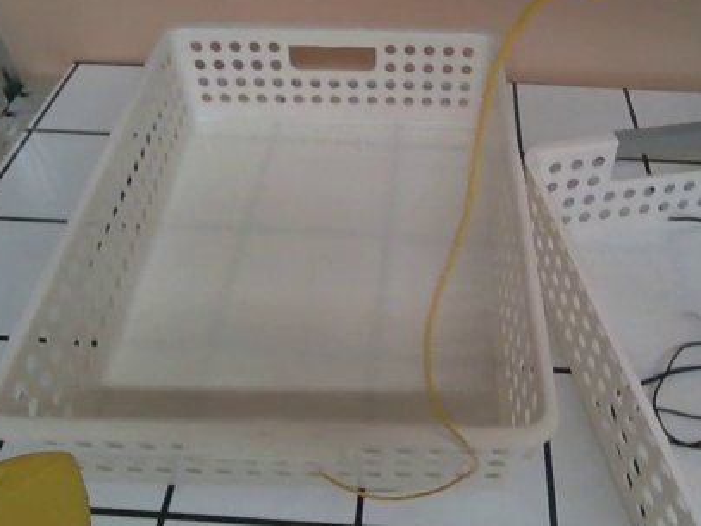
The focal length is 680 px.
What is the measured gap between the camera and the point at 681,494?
27.0 centimetres

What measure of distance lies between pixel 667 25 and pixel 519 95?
136 millimetres

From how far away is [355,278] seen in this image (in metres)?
0.452

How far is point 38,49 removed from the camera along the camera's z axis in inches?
24.99

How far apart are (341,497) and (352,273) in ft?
0.491

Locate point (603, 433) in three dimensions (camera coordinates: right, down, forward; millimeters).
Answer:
(136, 91, 357)

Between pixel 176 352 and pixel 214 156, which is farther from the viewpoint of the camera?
pixel 214 156

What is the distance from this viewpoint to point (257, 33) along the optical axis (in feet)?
1.690

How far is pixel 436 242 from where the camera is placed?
1.537ft

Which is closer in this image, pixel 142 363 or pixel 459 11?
pixel 142 363

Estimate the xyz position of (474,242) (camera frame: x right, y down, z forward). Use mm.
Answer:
(86, -14, 466)

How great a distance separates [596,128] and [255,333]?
328 millimetres

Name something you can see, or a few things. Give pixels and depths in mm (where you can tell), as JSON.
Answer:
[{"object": "large white basket", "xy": [88, 288], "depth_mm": 397}, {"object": "thin yellow cable", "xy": [471, 194]}]

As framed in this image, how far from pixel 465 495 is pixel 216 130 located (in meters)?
0.352

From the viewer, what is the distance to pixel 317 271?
458 millimetres

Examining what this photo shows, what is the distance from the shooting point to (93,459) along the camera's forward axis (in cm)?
34.0

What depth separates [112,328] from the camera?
16.74 inches

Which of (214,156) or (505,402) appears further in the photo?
(214,156)
